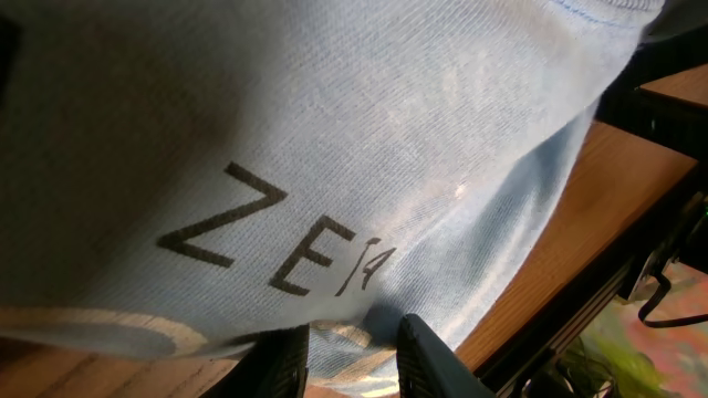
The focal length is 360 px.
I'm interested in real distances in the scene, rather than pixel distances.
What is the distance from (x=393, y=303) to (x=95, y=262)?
7.7 cm

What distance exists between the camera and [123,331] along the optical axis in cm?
6.7

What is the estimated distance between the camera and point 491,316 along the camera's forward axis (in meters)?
0.23

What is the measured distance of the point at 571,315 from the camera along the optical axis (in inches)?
11.36

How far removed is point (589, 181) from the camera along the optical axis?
0.23m

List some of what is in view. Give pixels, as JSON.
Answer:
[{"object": "T-shirt", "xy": [331, 132]}]

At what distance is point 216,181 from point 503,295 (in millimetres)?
212

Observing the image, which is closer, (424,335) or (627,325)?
(424,335)

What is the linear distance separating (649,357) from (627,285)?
1.21m

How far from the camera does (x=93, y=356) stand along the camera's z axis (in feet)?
0.28

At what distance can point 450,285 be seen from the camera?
0.356 feet

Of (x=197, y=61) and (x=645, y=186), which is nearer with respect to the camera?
(x=197, y=61)

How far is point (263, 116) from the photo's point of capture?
0.06 meters

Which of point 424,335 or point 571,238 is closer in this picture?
point 424,335

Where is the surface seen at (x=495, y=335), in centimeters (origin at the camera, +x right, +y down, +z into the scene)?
(9.8, 9.5, 25.0)

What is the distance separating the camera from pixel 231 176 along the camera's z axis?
0.06m

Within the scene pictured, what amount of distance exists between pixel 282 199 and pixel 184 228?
0.060 ft

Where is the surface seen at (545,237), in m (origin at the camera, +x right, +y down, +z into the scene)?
(0.121, 0.023, 0.226)
